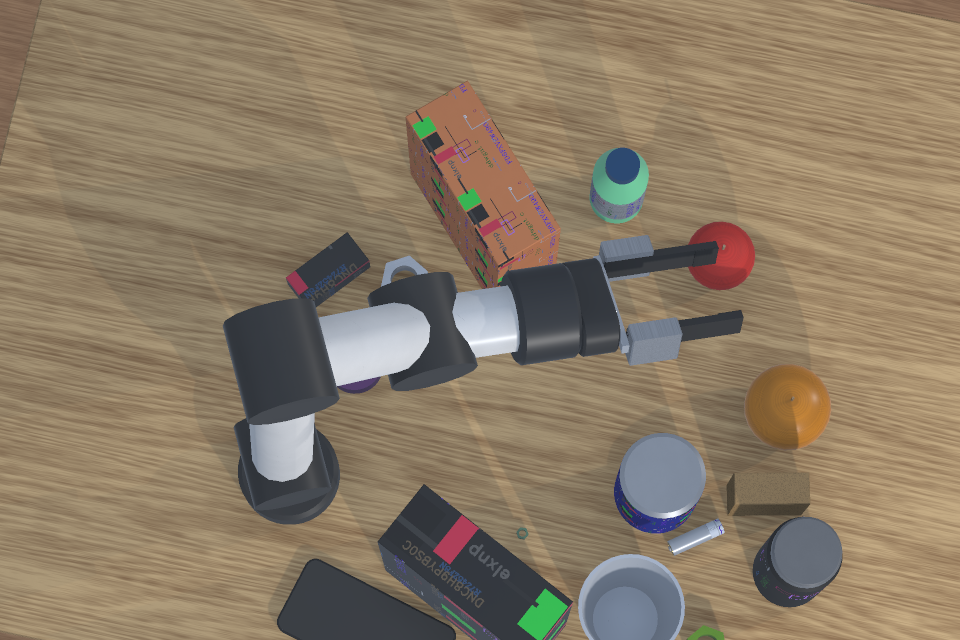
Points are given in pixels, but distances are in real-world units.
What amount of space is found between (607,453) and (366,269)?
0.902ft

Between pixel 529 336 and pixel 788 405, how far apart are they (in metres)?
0.402

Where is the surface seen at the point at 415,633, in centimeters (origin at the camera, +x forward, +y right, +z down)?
(246.6, -5.7, 27.6)

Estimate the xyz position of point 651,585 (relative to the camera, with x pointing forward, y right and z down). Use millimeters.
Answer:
(2444, 150, 232)

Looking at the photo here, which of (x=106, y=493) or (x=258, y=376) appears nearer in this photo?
(x=258, y=376)

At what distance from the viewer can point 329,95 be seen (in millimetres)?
2575

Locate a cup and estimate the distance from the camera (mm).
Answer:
[631, 600], 2476 mm

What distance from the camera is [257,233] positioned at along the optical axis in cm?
254.8

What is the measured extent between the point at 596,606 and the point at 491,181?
1.311 feet

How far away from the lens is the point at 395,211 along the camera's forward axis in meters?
2.552

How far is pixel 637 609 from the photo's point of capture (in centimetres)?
247.5

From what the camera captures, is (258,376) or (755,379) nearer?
(258,376)

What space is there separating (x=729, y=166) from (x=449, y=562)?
1.664 ft

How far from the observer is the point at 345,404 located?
8.255 feet

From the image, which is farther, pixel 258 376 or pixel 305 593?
pixel 305 593

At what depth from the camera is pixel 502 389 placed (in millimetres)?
2519

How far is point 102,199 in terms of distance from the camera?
255.4 centimetres

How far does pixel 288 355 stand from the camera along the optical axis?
197.7cm

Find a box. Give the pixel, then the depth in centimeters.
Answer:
(329, 270), 251.0 centimeters
